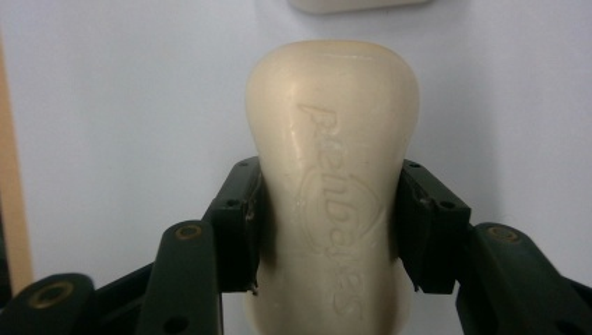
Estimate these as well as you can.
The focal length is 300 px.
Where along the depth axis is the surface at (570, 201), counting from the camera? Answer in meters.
0.174 meters.

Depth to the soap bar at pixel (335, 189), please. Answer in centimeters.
6.9 centimeters.

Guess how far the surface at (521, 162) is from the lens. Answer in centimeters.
17.3 centimeters.

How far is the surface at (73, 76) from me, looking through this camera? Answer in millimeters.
171 millimeters.

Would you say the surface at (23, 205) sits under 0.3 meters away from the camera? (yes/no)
Yes.

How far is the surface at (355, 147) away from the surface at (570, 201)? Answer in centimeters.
18.1 centimeters.

